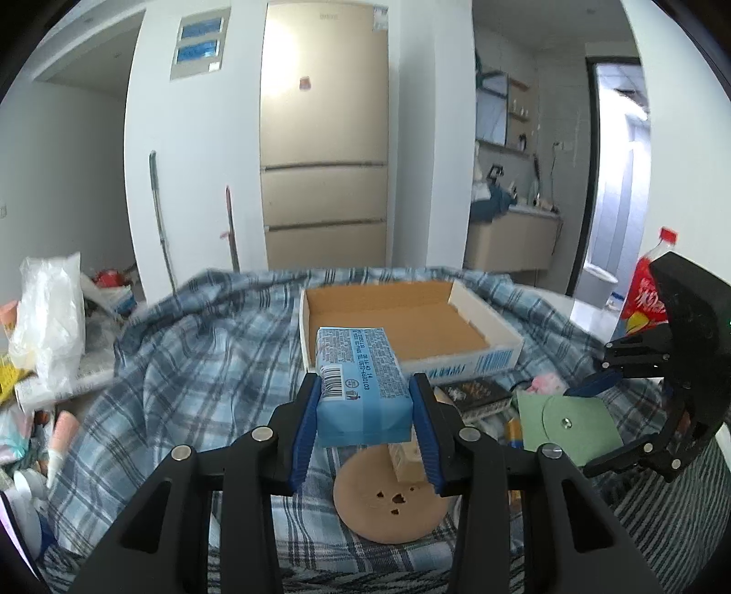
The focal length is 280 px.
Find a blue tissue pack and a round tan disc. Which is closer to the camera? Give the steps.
Blue tissue pack: at (364, 407), depth ~ 10.8 cm
Round tan disc: at (384, 510), depth ~ 14.8 cm
Depths: 10.8 < 14.8
Answer: blue tissue pack
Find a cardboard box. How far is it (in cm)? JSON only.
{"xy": [442, 331], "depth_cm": 37.6}
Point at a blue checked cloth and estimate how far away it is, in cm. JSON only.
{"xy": [206, 363], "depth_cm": 29.6}
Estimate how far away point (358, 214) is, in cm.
112.8
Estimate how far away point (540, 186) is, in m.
1.74
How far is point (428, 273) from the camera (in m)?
0.49
